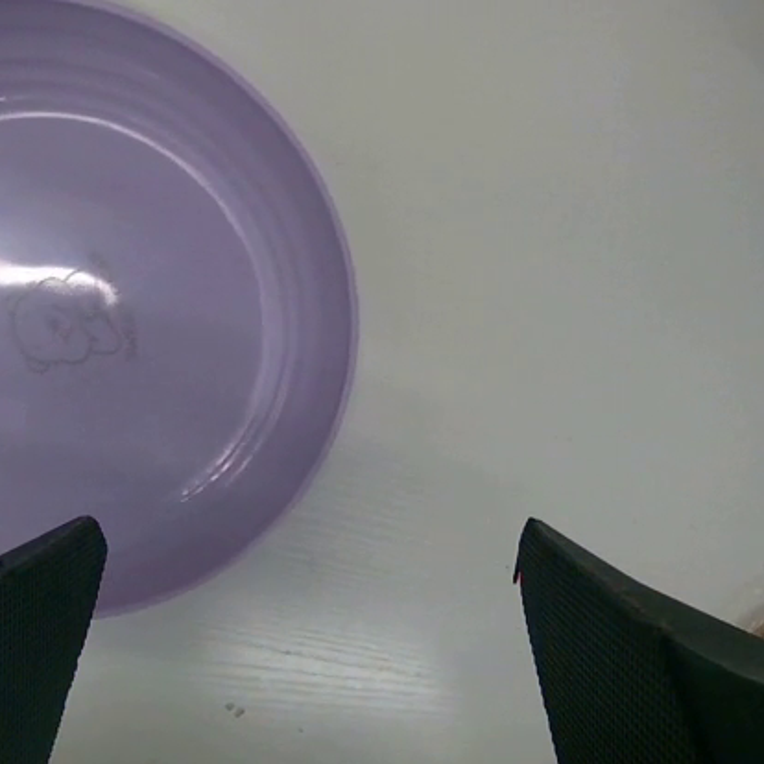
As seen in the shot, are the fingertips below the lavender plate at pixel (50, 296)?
yes
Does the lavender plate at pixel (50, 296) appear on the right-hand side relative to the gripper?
no
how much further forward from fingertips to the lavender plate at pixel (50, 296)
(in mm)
116
